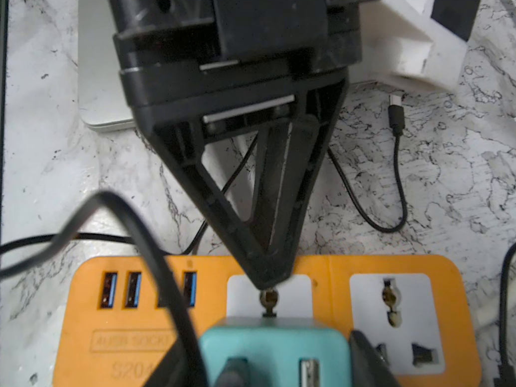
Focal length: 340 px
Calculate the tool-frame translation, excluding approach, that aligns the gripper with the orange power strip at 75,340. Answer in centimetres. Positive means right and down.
(-7.3, 2.1)
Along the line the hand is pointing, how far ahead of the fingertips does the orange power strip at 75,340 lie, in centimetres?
2.0
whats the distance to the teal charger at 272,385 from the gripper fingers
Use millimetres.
14
